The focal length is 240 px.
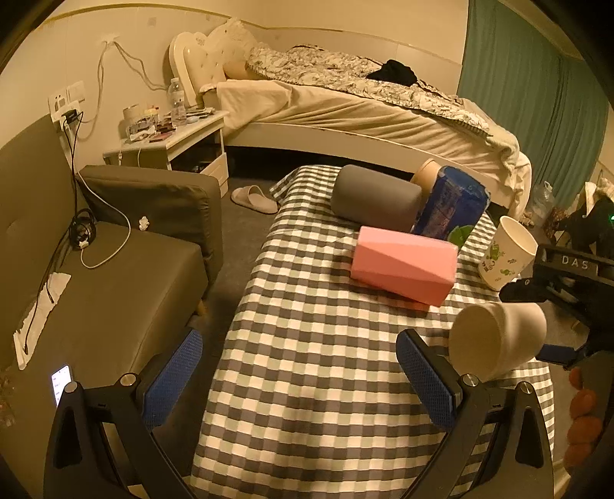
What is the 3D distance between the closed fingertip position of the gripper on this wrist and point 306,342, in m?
0.066

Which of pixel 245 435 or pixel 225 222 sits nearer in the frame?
pixel 245 435

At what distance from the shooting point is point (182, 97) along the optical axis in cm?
65.0

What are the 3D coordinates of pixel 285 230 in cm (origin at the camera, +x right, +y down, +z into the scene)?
(-1.5, -3.8, 27.5)

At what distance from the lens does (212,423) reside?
0.446ft

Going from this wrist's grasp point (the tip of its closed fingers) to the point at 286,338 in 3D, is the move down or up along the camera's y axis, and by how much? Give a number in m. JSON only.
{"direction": "down", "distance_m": 0.028}

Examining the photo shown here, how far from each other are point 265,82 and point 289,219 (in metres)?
1.088

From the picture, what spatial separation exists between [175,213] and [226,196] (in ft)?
2.357

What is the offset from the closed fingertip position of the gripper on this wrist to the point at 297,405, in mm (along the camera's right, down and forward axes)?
(0, 71, 22)

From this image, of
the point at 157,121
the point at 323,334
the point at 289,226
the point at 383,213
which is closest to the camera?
the point at 323,334

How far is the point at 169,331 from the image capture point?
0.469 meters

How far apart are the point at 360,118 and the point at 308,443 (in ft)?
3.829

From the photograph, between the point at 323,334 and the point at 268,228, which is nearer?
the point at 323,334

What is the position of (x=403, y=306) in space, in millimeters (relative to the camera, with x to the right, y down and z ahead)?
(105, 43, 215)

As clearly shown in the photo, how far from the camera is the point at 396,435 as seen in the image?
13.5 cm

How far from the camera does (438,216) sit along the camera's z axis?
8.59 inches

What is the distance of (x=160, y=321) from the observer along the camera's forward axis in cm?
42.4

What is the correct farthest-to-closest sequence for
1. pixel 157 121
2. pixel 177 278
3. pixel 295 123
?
1. pixel 295 123
2. pixel 157 121
3. pixel 177 278

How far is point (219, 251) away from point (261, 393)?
549 millimetres

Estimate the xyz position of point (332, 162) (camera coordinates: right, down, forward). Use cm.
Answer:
(18.6, -55.1, 120.8)

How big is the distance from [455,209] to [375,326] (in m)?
0.142

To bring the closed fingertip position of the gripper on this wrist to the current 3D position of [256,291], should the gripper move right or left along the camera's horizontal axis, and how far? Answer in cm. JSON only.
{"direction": "left", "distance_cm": 3.9}

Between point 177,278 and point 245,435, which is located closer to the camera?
point 245,435

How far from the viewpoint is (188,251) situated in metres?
0.539

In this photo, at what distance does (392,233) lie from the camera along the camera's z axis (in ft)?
0.679

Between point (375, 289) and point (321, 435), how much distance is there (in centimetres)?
14.5

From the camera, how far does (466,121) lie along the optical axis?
0.761 meters
